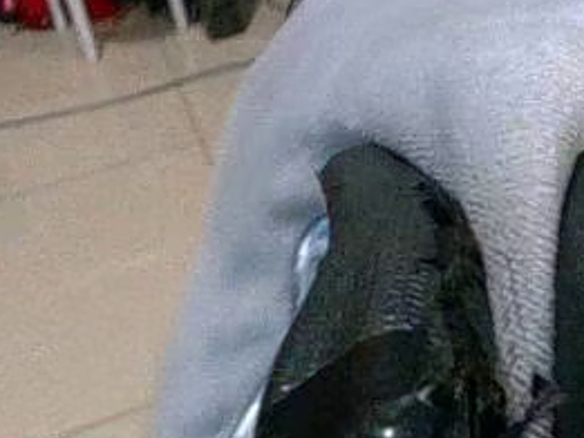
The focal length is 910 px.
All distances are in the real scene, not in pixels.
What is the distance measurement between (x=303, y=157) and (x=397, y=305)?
1.75 inches

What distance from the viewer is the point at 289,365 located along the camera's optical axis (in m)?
0.067

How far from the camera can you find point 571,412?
0.065 meters

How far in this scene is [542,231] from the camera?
2.80 inches

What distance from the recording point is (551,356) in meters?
0.068

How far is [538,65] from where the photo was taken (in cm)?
7.9

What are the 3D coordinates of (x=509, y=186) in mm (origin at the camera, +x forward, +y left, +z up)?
(73, -18, 3)

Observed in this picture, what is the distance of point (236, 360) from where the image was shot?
0.127m

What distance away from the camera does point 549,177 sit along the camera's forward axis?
73 mm

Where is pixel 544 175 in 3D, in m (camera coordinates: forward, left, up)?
(0.073, -0.021, 0.003)

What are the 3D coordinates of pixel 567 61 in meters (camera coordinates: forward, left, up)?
(0.080, -0.025, 0.014)

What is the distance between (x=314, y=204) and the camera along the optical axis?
105mm

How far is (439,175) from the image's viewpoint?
0.080m

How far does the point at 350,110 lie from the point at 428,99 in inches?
0.54
